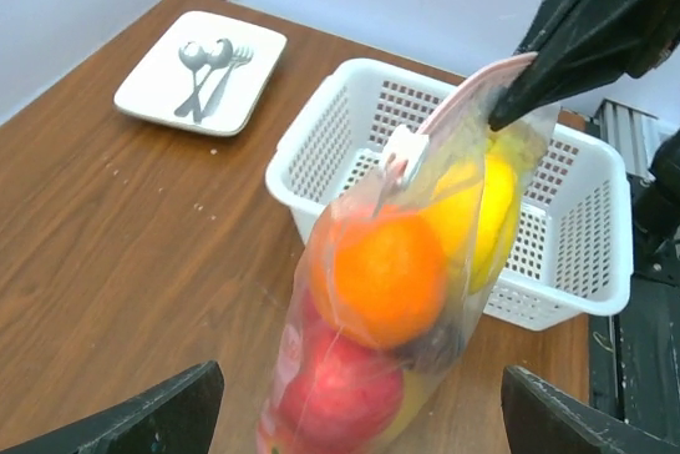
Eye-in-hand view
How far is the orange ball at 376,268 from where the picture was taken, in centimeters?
22.6 cm or so.
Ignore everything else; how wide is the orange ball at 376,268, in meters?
0.068 m
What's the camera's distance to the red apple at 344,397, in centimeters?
26.0 cm, roughly.
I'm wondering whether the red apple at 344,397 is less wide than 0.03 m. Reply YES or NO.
NO.
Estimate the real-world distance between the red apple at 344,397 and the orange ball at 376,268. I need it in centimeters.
I'd say 7.7 cm.
